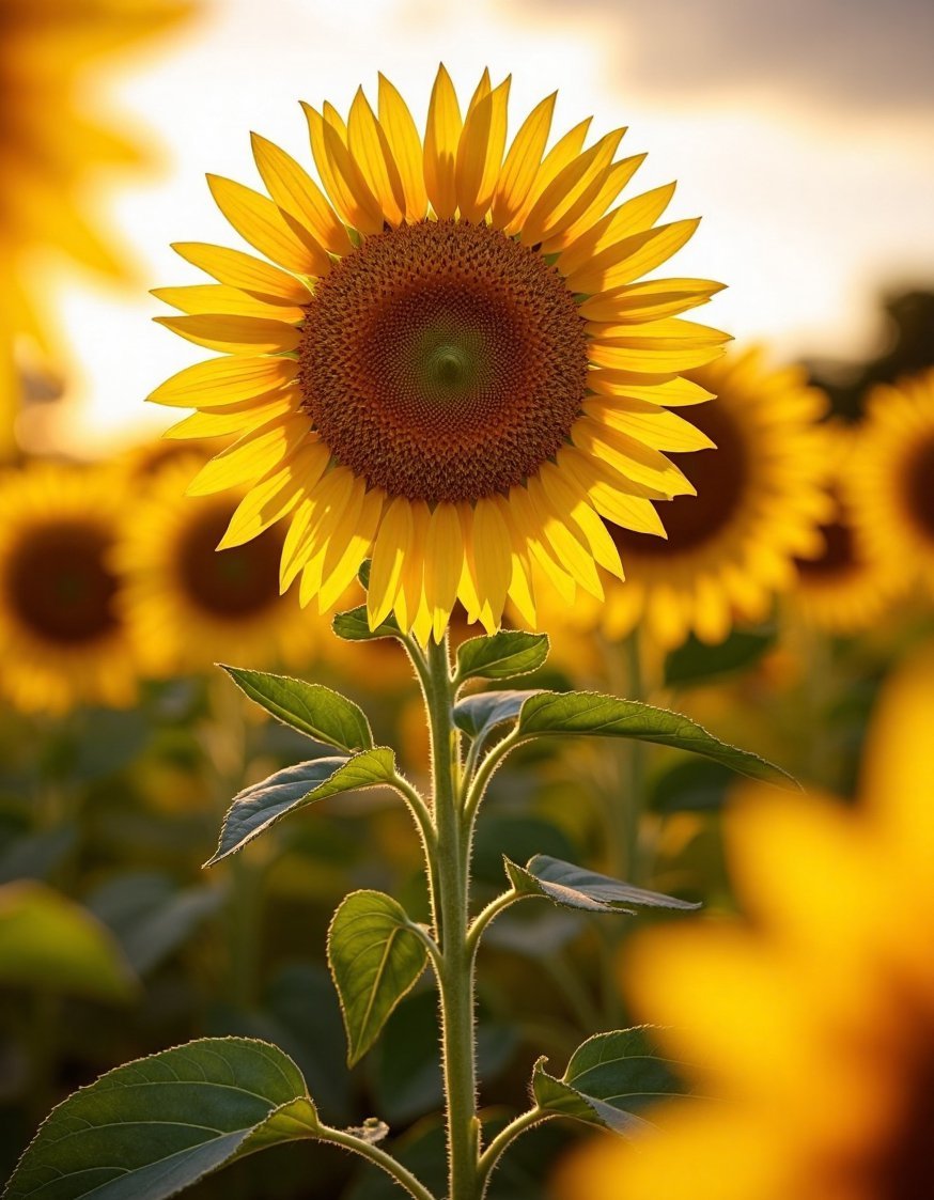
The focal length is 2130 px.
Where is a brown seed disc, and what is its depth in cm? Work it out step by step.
Pixel: (445, 360)
Endpoints: (300, 348), (586, 377)
Size in the image = √((586 - 300)² + (377 - 348)²) = 287 px
Actual size ≈ 10.6 cm
Depth = focal length × actual size / size in the image = 2130 × 10.6 / 287 = 78.7 cm
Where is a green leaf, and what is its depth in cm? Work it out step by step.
Pixel: (636, 728)
Endpoints: (526, 701), (795, 782)
Size in the image = √((795 - 526)² + (782 - 701)²) = 281 px
Actual size ≈ 9.2 cm
Depth = focal length × actual size / size in the image = 2130 × 9.2 / 281 = 69.7 cm
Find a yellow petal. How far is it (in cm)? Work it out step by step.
Pixel: (441, 145)
Endpoints: (441, 217), (444, 65)
Size in the image = √((444 - 441)² + (217 - 65)²) = 152 px
Actual size ≈ 5.3 cm
Depth = focal length × actual size / size in the image = 2130 × 5.3 / 152 = 74.3 cm
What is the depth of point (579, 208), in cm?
74.1
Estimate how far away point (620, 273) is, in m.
0.75
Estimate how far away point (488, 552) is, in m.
0.78
